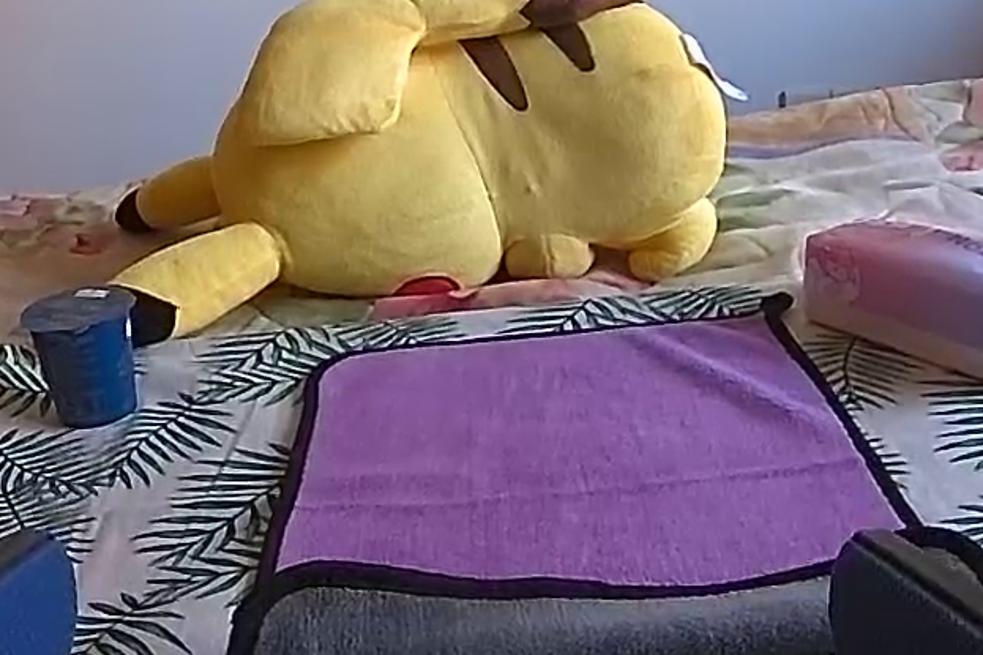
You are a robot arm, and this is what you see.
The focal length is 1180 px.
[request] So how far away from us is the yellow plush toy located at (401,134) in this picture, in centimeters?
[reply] 82.7 cm
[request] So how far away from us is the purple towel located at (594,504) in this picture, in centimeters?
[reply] 53.3 cm
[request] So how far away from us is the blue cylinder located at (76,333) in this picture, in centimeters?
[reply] 63.1 cm
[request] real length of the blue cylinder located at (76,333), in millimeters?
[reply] 80 mm
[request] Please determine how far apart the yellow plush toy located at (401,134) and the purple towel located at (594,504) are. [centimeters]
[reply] 37.2 cm
